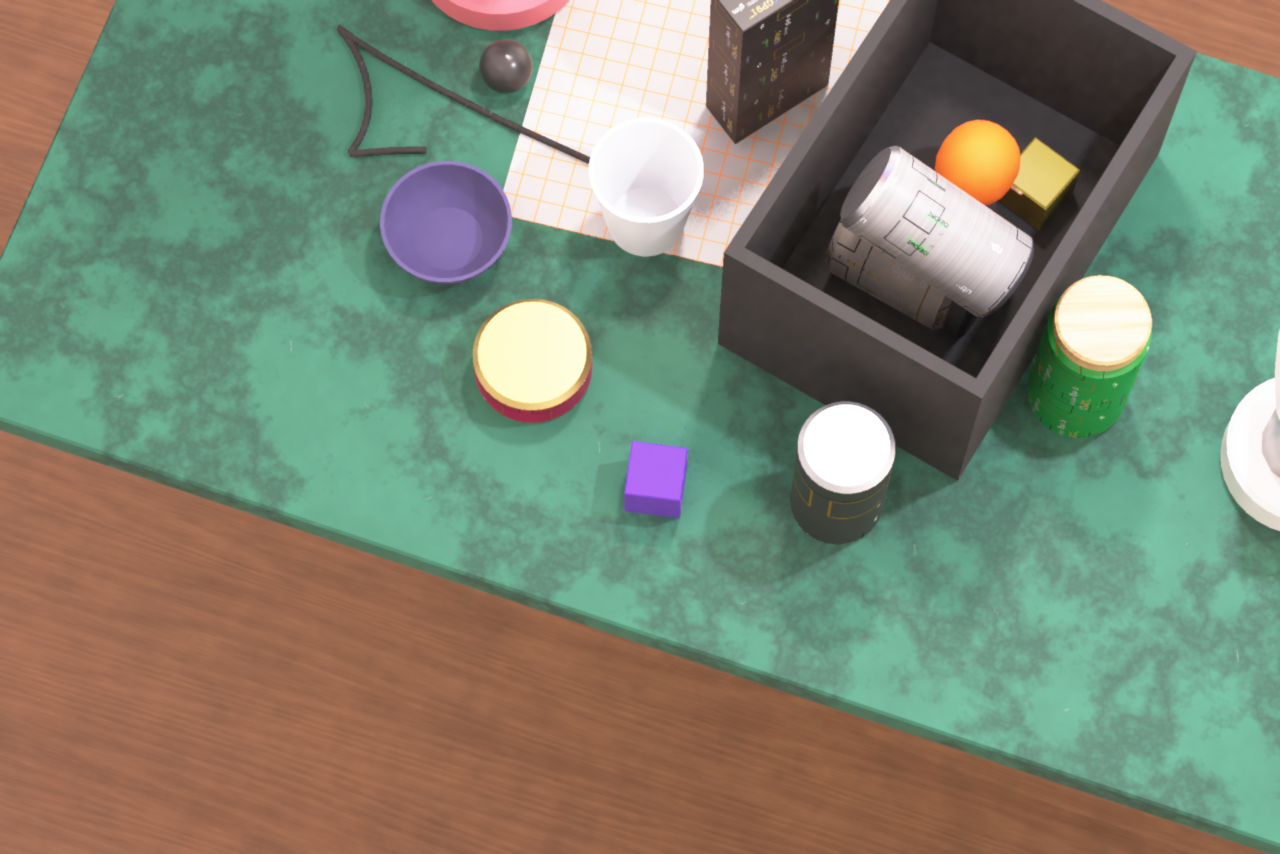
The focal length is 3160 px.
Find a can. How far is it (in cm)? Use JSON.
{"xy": [937, 231], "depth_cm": 213.4}
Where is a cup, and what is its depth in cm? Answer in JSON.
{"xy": [646, 183], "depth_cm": 232.1}
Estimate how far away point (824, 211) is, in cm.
232.0
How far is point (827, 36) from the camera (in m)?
2.273
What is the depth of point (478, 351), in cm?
224.9
